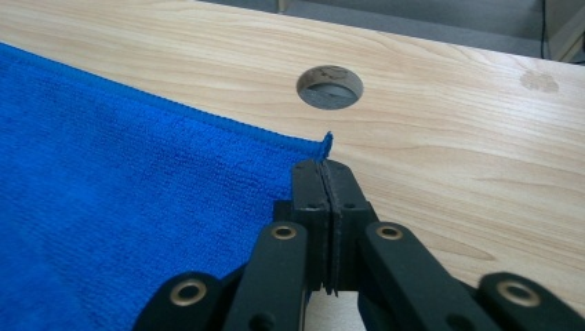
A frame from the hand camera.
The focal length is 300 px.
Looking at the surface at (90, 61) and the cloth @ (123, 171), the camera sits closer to the cloth @ (123, 171).
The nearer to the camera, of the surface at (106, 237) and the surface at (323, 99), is the surface at (106, 237).
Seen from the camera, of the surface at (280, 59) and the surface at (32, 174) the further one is the surface at (280, 59).
